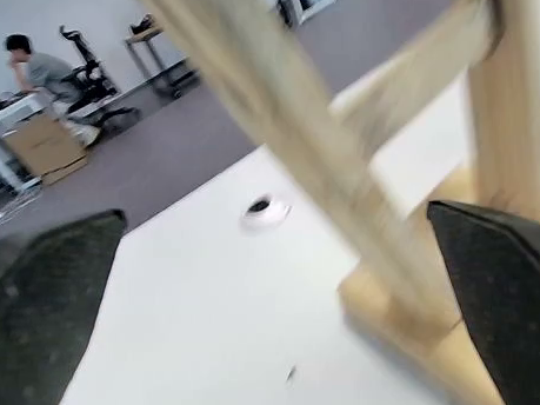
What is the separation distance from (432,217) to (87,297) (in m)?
0.089

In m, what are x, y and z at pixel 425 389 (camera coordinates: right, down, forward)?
(0.079, 0.096, 0.189)

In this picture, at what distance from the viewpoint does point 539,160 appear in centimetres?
20.7

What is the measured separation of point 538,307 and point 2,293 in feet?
0.292

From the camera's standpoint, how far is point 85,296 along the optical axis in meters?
0.077

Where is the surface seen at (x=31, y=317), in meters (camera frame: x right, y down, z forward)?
(-0.042, 0.020, 0.060)

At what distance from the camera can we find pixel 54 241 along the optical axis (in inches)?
2.63

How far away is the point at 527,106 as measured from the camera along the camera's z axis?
0.625 ft

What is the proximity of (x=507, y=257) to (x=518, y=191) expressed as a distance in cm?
18.1

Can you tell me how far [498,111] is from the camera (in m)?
0.197

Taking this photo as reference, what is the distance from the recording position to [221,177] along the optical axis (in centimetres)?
45.3

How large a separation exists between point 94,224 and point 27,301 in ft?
0.085

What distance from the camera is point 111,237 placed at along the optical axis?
8.9 cm

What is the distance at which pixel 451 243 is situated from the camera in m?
0.090

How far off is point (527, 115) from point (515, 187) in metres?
0.046

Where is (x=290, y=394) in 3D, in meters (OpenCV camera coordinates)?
(0.012, 0.114, 0.212)

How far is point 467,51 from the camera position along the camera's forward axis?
0.164m

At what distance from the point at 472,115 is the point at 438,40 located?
0.070 m
